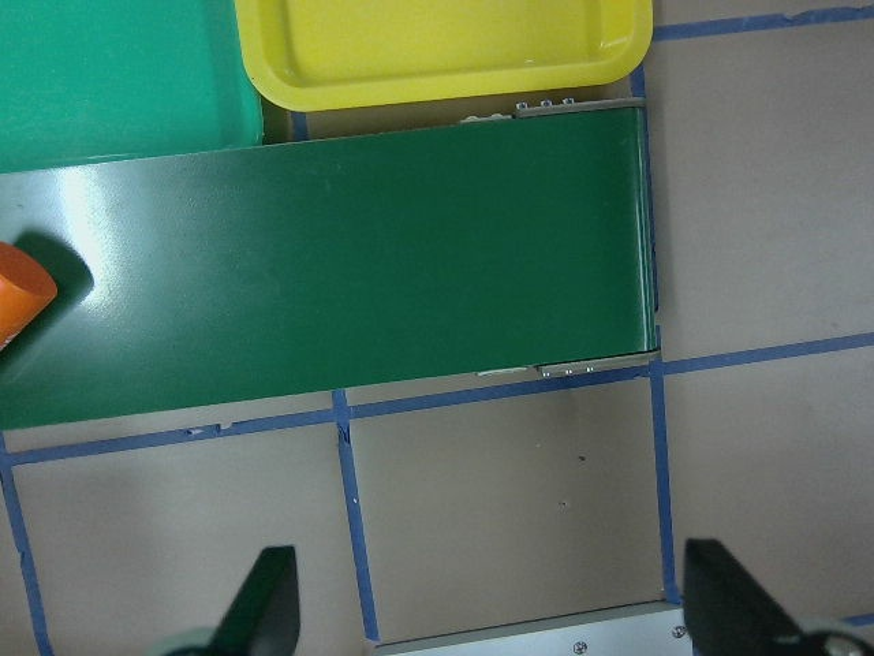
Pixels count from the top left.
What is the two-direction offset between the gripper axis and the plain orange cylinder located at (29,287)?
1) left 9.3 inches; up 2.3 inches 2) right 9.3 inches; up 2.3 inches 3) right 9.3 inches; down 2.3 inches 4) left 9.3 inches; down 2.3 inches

1

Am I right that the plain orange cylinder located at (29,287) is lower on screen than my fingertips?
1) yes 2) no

2

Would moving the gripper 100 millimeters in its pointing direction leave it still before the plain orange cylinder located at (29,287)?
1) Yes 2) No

1

